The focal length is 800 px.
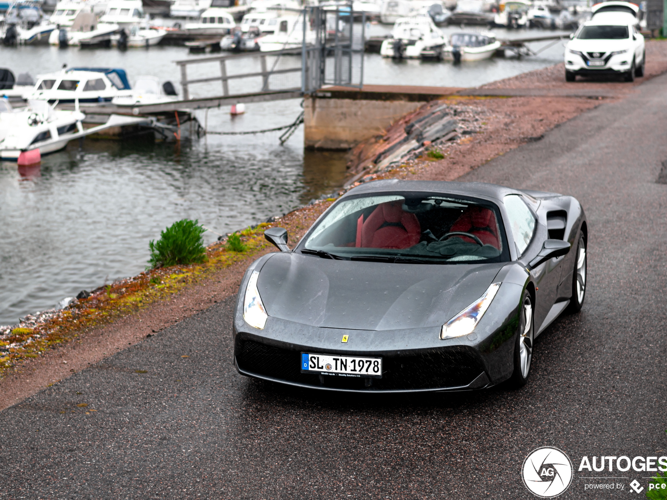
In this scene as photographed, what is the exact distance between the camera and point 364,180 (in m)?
16.2

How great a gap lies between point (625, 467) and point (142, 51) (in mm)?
78208

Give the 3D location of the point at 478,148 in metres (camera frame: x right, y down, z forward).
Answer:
(3.12, -2.18, 17.18)

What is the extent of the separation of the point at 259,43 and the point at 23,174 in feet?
162

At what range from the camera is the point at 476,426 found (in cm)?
488

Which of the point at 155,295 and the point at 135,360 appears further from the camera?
the point at 155,295

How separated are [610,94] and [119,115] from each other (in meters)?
17.7

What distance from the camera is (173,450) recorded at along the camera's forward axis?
4643mm

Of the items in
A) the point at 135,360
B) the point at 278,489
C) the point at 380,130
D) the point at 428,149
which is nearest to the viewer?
the point at 278,489

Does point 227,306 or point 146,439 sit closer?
point 146,439

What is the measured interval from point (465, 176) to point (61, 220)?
946 cm

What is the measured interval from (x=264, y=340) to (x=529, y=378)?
1943mm

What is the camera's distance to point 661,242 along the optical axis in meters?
9.55

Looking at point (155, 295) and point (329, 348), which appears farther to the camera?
point (155, 295)

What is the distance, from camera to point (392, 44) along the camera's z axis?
69238 mm

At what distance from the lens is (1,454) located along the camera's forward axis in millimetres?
4688

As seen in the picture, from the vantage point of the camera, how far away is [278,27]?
71.6 m

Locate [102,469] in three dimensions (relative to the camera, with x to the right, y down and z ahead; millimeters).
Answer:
(-1285, 1221, 4437)

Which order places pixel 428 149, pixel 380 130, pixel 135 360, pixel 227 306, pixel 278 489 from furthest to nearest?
pixel 380 130 > pixel 428 149 > pixel 227 306 > pixel 135 360 > pixel 278 489

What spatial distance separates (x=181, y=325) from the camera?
7.12m

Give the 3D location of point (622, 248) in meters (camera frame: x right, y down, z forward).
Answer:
(3.36, -0.02, 9.28)

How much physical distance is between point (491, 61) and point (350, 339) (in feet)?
217

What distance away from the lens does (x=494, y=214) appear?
5864 millimetres
